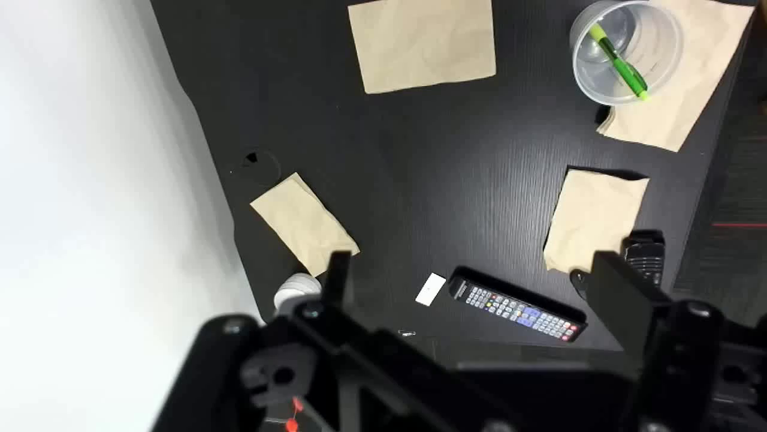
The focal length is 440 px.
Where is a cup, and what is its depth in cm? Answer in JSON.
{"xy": [643, 29], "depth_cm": 45.8}
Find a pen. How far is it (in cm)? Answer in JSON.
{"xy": [630, 75], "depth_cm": 42.0}
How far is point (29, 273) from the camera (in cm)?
48.9
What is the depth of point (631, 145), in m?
0.549
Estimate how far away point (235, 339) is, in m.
0.102
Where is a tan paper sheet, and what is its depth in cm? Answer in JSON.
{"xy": [424, 44], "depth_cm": 52.8}
